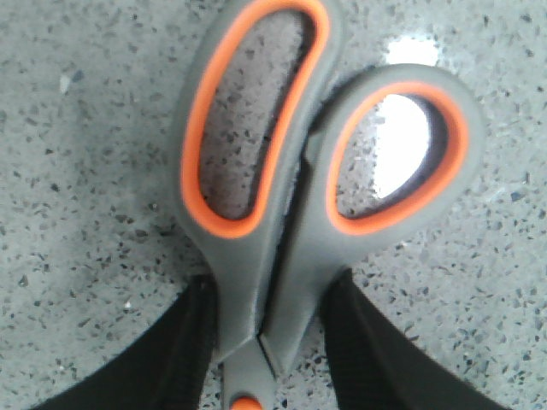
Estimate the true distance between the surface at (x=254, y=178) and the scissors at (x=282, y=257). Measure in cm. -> Approximately 2.5 cm.
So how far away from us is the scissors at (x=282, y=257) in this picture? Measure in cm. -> It's roughly 11.3 cm from the lens.
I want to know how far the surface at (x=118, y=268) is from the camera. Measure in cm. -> Somewhere near 12.9 cm.
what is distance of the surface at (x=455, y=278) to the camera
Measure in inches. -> Approximately 4.9 in.
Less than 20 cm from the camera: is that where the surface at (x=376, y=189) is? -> yep
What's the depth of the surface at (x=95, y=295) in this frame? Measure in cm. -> Depth: 13.1 cm.
